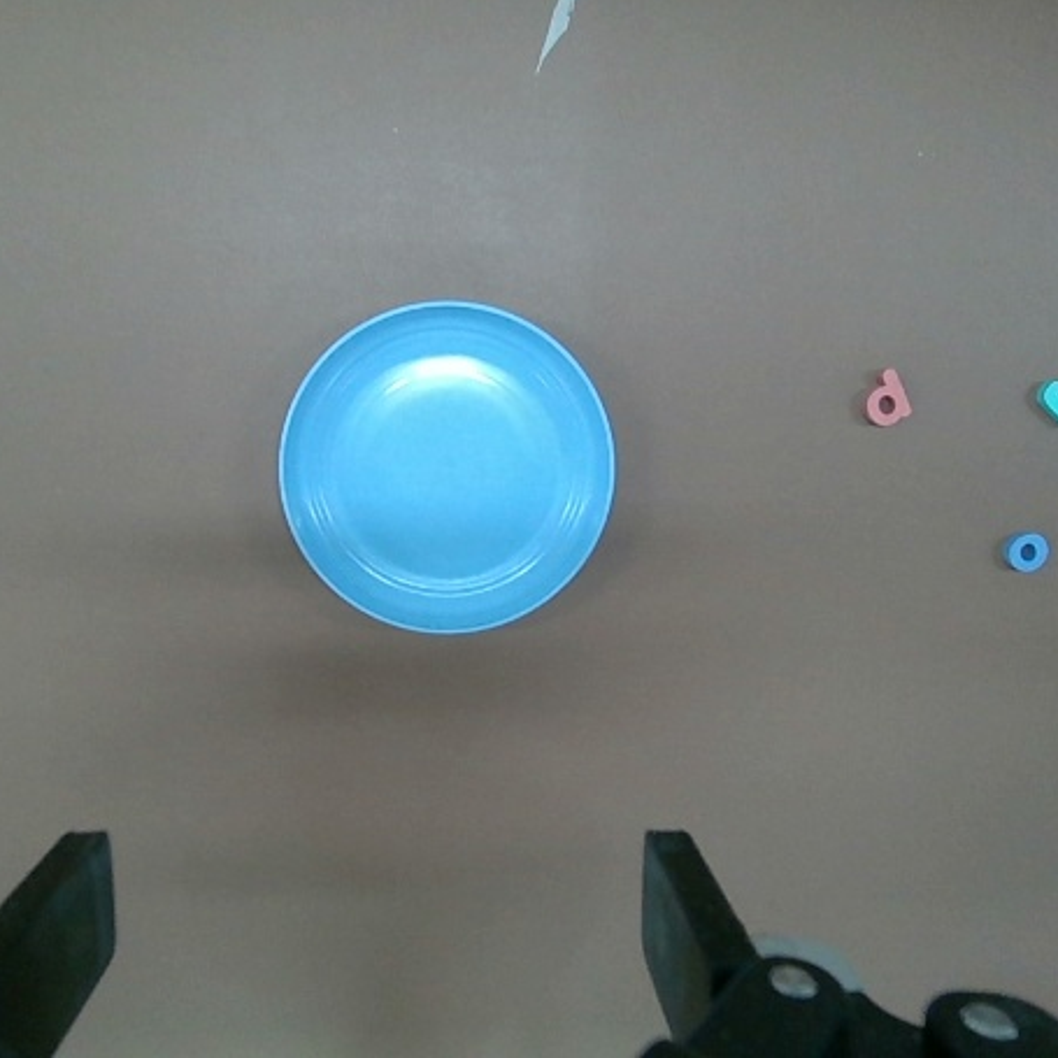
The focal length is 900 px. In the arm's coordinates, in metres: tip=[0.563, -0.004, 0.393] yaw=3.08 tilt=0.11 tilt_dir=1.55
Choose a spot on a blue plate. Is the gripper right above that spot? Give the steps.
Blue plate: at (447, 452)
Spot straight below the gripper: (417, 481)
Gap right in the picture ≈ 0.019 m
Gap up in the picture ≈ 0.017 m
Picture right, in the arm's axes = (cos(yaw), sin(yaw)) = (cos(3.08), sin(3.08)) = (-0.998, 0.062)
Picture up, in the arm's axes = (-sin(yaw), cos(yaw)) = (-0.062, -0.998)
Move = gap right * picture right + gap up * picture up = 0.019 * (-0.998, 0.062) + 0.017 * (-0.062, -0.998) = (-0.020, -0.016) m
New position = tip + move = (0.563, -0.004) + (-0.020, -0.016) = (0.543, -0.020) m
Length of the move = sqrt((-0.020)^2 + (-0.016)^2) = 0.026 m
Lined up (within 0.02 m)? 0.026 >= 0.02, so no
